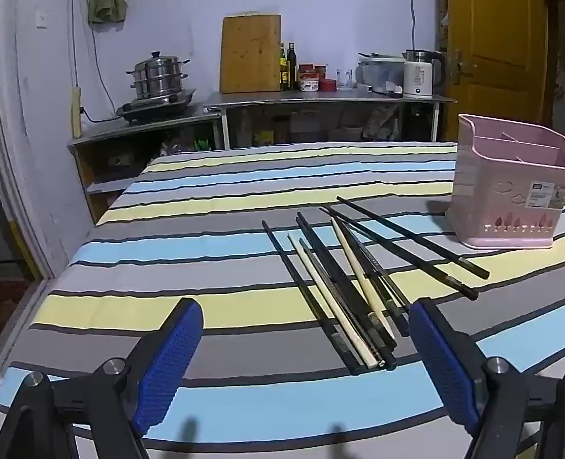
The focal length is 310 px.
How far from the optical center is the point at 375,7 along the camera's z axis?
139.9 cm

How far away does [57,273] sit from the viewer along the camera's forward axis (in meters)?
1.139

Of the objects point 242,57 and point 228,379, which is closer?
point 228,379

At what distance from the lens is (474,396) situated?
0.190 feet

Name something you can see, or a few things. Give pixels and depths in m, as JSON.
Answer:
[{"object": "steel counter", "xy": [326, 98], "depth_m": 1.246}, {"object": "pink divided utensil basket", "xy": [511, 187], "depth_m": 0.273}, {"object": "table", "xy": [230, 411], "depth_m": 0.185}, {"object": "wooden door", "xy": [494, 30], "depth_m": 1.155}]

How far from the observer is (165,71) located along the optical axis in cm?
123.0

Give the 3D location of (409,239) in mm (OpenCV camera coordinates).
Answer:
(147, 13, 340)

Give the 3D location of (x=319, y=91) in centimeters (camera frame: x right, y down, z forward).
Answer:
(18.0, -70.6, 148.4)

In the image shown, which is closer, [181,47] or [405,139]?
[181,47]

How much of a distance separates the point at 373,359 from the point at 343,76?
62.81 inches

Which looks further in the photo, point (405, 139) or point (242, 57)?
point (405, 139)

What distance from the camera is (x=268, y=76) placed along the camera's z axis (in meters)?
1.503

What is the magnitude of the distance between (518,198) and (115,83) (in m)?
1.896

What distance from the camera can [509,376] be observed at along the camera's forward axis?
5.7 cm

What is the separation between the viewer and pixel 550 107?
7.256ft

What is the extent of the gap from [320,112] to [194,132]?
2.295 feet

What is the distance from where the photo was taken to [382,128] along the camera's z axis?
1.635m

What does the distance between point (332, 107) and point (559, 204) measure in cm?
146.2
